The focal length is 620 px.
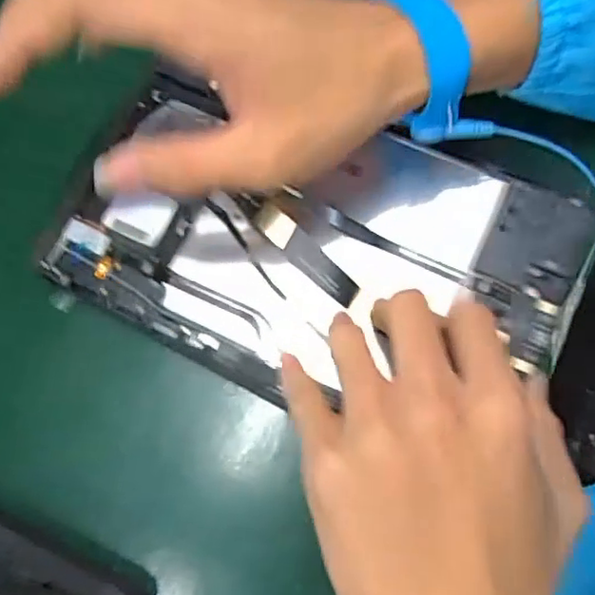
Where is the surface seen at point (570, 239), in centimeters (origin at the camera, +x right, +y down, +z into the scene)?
(13.3, -2.9, 30.4)

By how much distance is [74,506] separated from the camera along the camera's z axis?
28.28 inches

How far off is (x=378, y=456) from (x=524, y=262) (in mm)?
140

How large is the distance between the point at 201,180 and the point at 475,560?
0.570 ft

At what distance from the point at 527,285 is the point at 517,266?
11mm

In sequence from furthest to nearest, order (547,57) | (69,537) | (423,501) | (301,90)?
(69,537)
(547,57)
(301,90)
(423,501)

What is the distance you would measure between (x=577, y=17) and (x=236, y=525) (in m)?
0.660

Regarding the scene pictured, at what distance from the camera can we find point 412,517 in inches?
8.42

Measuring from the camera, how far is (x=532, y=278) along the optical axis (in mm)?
305

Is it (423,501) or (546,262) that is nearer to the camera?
(423,501)

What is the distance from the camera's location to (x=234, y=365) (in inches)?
11.98

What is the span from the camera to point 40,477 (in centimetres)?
71.3

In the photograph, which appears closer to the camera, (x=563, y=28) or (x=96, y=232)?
(x=563, y=28)

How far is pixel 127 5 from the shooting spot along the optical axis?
0.216 m

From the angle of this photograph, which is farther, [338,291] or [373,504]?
[338,291]

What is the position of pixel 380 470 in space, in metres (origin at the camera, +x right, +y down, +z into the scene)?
(0.029, 0.060, 0.218)

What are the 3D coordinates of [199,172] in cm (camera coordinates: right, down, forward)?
(-4.0, -5.0, 24.9)

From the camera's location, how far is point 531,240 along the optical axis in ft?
1.003

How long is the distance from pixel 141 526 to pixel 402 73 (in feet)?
2.169

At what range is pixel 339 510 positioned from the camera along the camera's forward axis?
8.65 inches

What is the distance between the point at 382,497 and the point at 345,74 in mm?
159

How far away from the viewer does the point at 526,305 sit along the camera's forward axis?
0.300 m

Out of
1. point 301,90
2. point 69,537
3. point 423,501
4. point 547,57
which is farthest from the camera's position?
point 69,537
